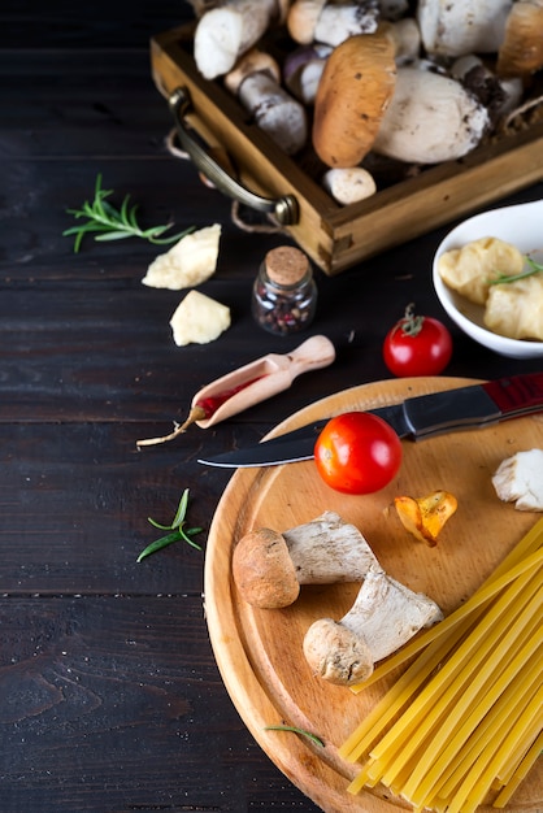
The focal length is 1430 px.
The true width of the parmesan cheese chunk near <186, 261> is 1 inch.
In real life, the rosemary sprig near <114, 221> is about 3 inches long.
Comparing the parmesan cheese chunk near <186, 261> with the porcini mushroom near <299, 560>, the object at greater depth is the parmesan cheese chunk.
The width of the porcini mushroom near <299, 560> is 1 inch.
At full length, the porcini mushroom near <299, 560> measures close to 2 inches.
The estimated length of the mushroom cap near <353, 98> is 3 inches.
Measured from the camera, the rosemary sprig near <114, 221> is 30 inches away.
